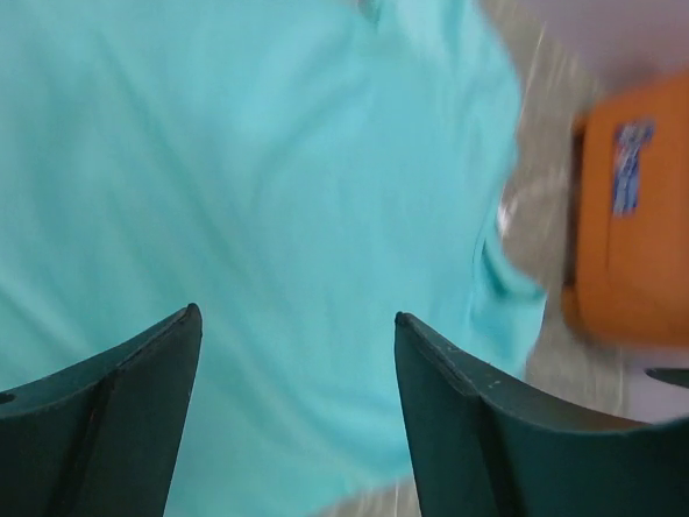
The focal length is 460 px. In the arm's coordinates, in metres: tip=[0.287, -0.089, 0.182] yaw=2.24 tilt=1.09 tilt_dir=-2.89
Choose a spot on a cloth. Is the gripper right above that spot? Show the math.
Cloth: pixel (284, 157)
Spot straight below the gripper: (139, 307)
Error right in the image ≈ 0.107 m
Error up in the image ≈ 0.117 m
Image right, in the arm's axes = (cos(yaw), sin(yaw)) = (cos(2.24), sin(2.24)) = (-0.620, 0.784)
Image up, in the arm's axes = (-sin(yaw), cos(yaw)) = (-0.784, -0.620)
Move = error right × image right + error up × image up = 0.107 × (-0.620, 0.784) + 0.117 × (-0.784, -0.620) = (-0.158, 0.011) m
Target = tip + move = (0.287, -0.089) + (-0.158, 0.011) = (0.129, -0.078) m
Length of the move = √((-0.158)² + 0.011²) = 0.158 m
Lined up (within 0.02 m)? 0.158 ≥ 0.02, so no
